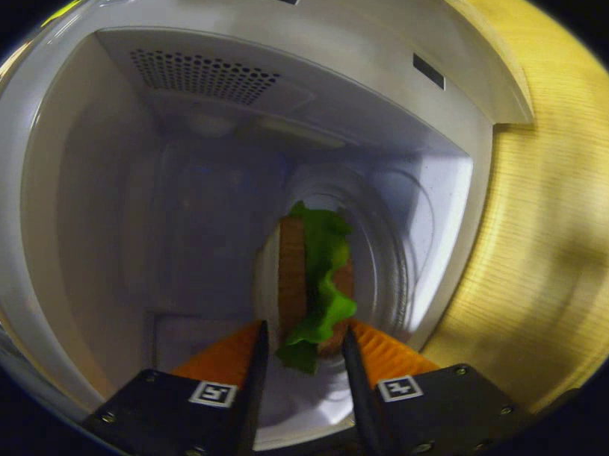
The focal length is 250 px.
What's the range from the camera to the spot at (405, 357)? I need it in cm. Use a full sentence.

Looking through the camera, the spot at (405, 357) is about 8 cm away.

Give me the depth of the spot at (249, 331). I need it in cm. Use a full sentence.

The distance between the lens and the spot at (249, 331) is 11 cm.

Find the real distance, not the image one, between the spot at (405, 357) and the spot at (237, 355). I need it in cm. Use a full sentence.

Between the spot at (405, 357) and the spot at (237, 355), the distance is 7 cm.

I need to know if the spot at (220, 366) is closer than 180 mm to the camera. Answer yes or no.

Yes.

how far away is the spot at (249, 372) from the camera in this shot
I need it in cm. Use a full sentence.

The spot at (249, 372) appears at a camera distance of 7 cm.

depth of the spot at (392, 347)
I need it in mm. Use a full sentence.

The spot at (392, 347) is at a depth of 94 mm.

